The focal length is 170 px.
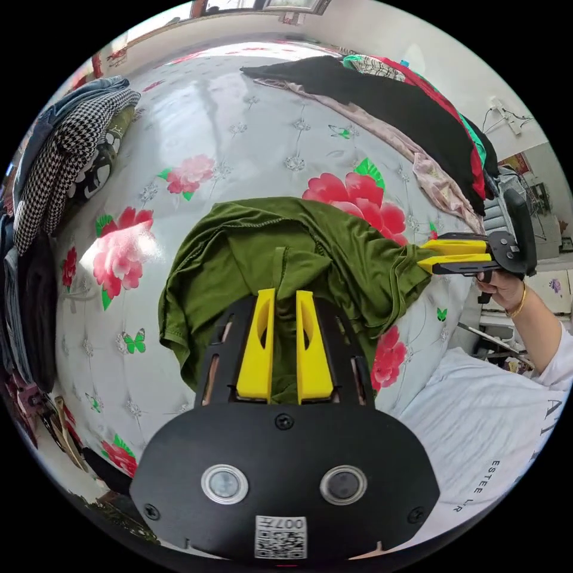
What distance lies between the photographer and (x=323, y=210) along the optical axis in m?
0.204

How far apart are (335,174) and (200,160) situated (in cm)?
21.5

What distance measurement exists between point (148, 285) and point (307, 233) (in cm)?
21.7

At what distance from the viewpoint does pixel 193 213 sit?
18.8 centimetres

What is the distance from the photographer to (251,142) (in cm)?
20.6

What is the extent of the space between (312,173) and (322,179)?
1.8 cm

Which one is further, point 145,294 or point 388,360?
point 388,360

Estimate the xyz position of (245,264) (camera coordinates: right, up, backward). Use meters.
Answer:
(-0.049, 0.031, -0.185)

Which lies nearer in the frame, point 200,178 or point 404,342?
point 200,178

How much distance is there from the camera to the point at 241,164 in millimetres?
201

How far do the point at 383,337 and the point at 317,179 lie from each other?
0.835 ft

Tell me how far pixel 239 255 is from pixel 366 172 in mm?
263

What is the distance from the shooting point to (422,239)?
242 millimetres

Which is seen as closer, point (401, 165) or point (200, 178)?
point (200, 178)

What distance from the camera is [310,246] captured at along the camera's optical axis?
0.195 m

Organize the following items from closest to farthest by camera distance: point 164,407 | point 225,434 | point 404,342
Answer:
point 225,434, point 164,407, point 404,342

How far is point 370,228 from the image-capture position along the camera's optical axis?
211mm

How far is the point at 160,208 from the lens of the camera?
0.180 meters

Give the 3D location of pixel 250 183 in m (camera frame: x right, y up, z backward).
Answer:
(-0.053, 0.151, -0.202)

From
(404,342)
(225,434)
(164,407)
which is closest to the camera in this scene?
(225,434)

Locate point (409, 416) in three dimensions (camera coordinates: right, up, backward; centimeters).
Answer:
(23.7, -24.5, -21.9)

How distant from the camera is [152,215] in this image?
17.8cm

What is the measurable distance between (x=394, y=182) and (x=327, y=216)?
0.193 meters
